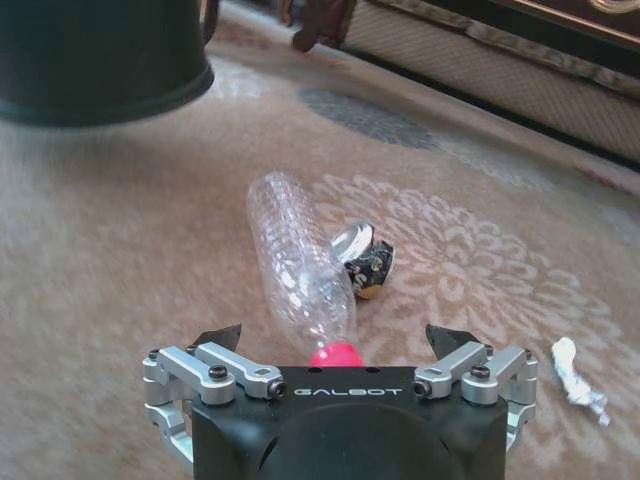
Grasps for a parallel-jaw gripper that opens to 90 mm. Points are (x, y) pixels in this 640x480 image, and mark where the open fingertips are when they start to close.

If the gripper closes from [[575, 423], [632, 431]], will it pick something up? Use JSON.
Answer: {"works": false, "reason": "misses"}

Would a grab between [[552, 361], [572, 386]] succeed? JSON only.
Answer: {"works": false, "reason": "too_narrow"}

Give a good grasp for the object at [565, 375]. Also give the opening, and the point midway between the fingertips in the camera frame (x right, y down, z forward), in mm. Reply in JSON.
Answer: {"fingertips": [[549, 341], [591, 418]], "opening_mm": 86, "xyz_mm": [226, 119, 348]}

